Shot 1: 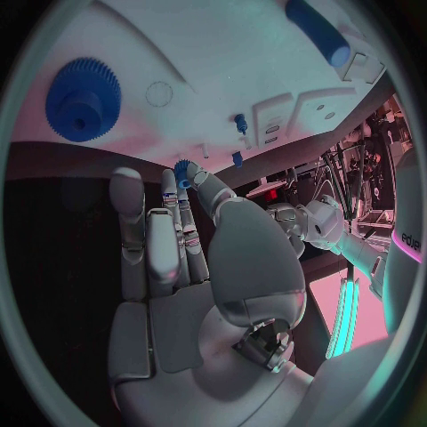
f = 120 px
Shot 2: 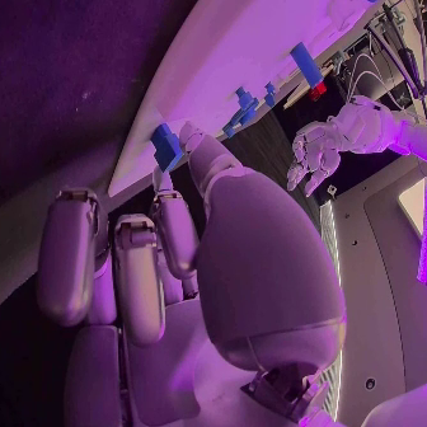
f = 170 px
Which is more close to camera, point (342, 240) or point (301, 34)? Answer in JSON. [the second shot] {"answer": "point (301, 34)"}
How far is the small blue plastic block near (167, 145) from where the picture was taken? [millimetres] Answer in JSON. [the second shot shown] {"answer_mm": 124}
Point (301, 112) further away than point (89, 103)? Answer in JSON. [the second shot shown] {"answer": true}
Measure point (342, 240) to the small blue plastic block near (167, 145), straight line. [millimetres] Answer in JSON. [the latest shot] {"answer_mm": 2479}
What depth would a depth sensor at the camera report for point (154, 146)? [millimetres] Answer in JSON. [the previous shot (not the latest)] {"answer_mm": 139}
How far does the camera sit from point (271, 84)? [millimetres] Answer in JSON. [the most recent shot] {"answer_mm": 233}
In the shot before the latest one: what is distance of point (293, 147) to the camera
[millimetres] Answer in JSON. {"answer_mm": 268}
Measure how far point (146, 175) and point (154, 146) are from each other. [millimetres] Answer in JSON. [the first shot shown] {"answer_mm": 95}
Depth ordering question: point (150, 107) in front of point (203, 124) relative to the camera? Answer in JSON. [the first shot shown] {"answer": true}
